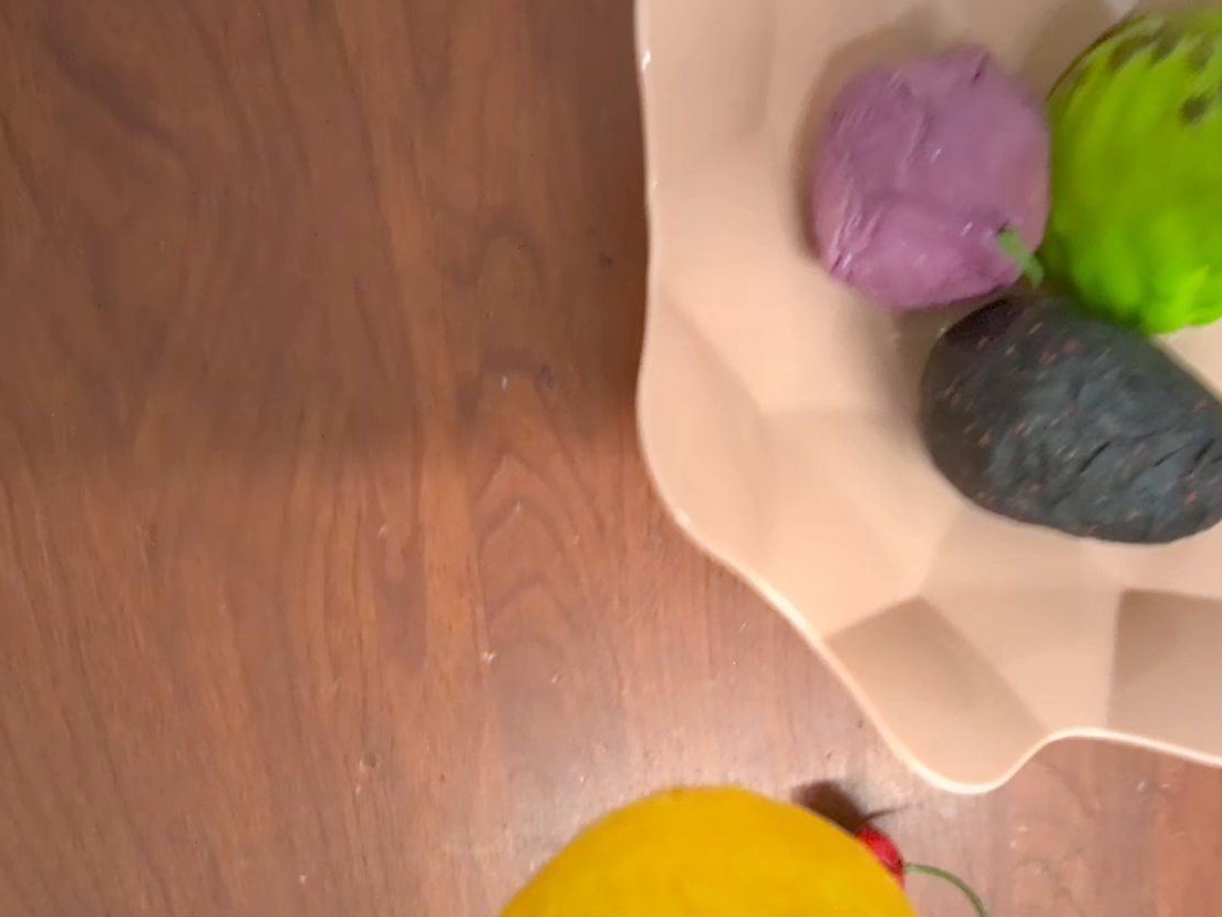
If the photo were flipped horizontally, which side would the scalloped pale bowl @ [1001, 635] be on, left or right? left
Rotating the image by a full turn, which half holds the purple fruit @ [934, 145], right or left? right
Would a gripper entering from the left border of the photo reach the purple fruit @ [934, 145] sooner than one entering from the right border? no
